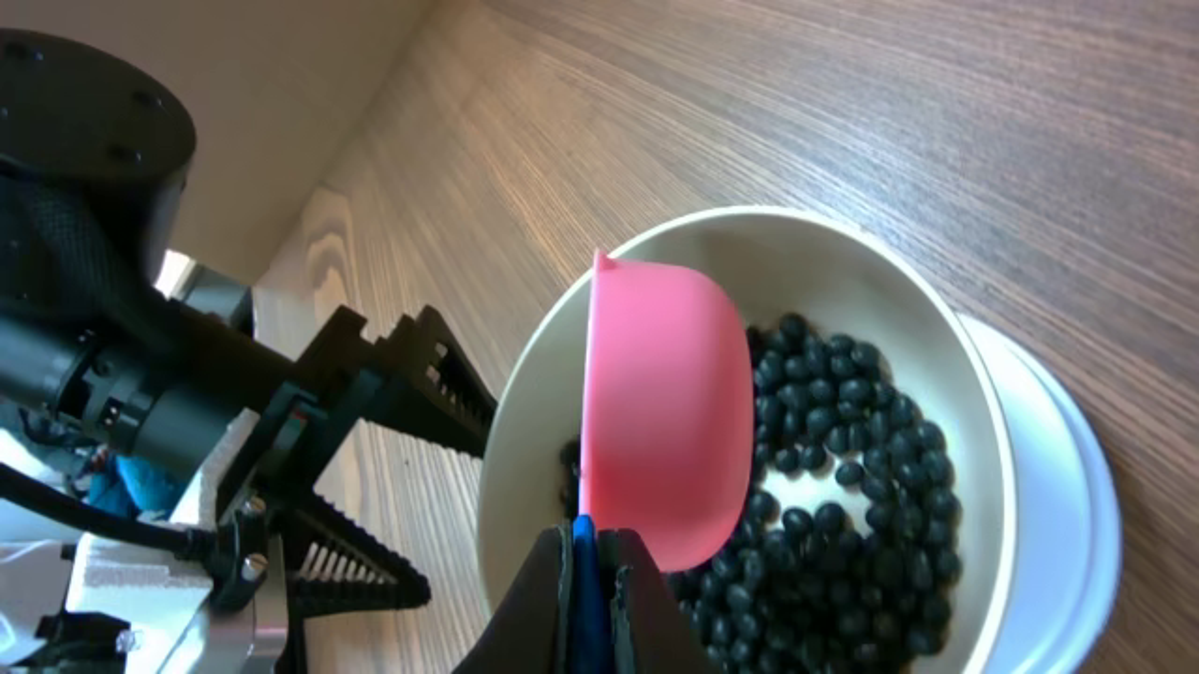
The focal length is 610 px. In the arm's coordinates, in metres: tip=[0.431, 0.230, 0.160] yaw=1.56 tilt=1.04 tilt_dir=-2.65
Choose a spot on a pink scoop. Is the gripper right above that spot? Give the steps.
Pink scoop: pixel (666, 412)
Spot straight below the gripper: (844, 586)
Gap right in the picture ≈ 0.001 m
Gap up in the picture ≈ 0.029 m
Picture right, in the arm's axes = (cos(yaw), sin(yaw)) = (cos(1.56), sin(1.56)) = (0.011, 1.000)
Picture up, in the arm's axes = (-sin(yaw), cos(yaw)) = (-1.000, 0.011)
Move = gap right × picture right + gap up × picture up = 0.001 × (0.011, 1.000) + 0.029 × (-1.000, 0.011) = (-0.029, 0.001) m
Goal = tip + move = (0.431, 0.230) + (-0.029, 0.001) = (0.402, 0.231) m
Distance to move = √((-0.029)² + 0.001²) = 0.029 m
Lined up (within 0.02 m)? 0.029 ≥ 0.02, so no
